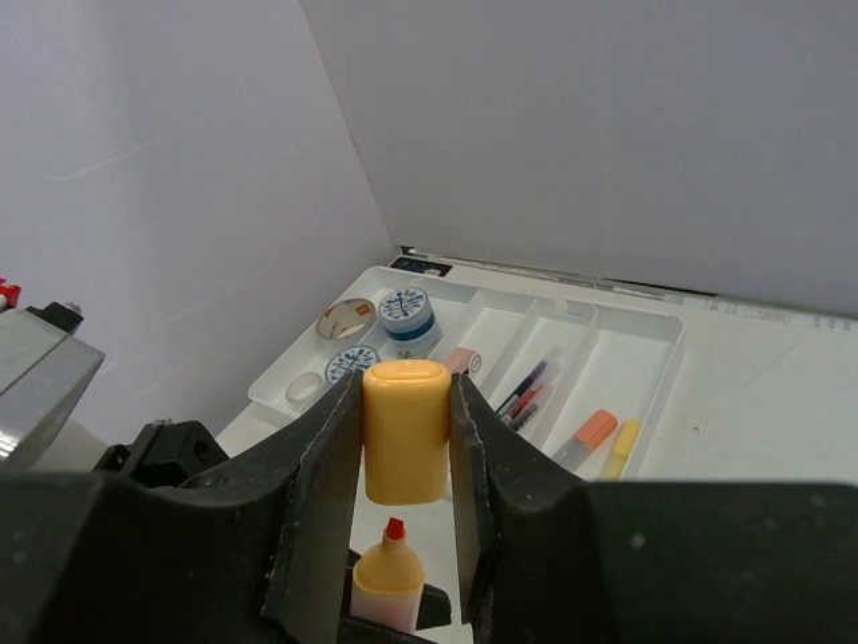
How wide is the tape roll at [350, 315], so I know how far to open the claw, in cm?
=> Roughly 8.0 centimeters.
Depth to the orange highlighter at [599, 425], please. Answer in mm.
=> Roughly 499 millimeters.
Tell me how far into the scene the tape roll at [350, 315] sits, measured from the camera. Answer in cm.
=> Roughly 72.3 centimeters.
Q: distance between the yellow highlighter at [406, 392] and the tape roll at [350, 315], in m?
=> Roughly 0.603 meters.
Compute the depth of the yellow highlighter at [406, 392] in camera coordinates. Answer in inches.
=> Roughly 5.1 inches.
